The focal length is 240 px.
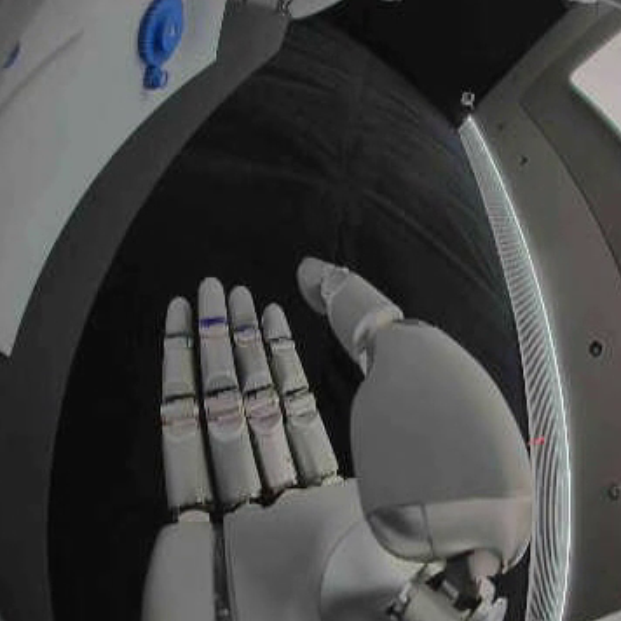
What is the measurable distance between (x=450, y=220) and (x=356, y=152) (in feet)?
2.339

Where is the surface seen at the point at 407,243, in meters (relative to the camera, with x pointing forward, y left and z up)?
(1.017, -0.440, 0.258)

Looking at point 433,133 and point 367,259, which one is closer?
point 367,259

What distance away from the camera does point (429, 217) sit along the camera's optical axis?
3.935ft

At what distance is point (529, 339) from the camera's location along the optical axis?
1.115 m

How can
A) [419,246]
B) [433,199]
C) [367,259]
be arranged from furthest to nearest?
[433,199]
[419,246]
[367,259]

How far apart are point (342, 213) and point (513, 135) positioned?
7.247 ft

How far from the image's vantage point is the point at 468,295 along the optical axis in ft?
3.603

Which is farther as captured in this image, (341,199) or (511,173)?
(511,173)

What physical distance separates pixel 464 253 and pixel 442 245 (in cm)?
24.3

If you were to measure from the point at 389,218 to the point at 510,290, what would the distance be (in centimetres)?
118.4

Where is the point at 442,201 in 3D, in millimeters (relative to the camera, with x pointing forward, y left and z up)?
(1353, -849, 606)

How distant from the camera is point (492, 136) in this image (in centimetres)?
184.1

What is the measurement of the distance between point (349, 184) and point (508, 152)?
78.07 inches

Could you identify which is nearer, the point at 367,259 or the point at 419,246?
the point at 367,259

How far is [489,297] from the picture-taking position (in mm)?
1208

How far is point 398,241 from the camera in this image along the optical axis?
0.991 meters

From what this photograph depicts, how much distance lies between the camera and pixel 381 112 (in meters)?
1.471

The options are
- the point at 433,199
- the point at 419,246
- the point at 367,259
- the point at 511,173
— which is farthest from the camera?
the point at 511,173

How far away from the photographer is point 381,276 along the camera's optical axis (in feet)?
2.861

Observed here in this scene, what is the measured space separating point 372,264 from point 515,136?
2.193 m

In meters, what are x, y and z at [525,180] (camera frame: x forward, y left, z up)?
(1.365, -1.770, 0.970)

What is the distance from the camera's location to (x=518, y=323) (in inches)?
48.18
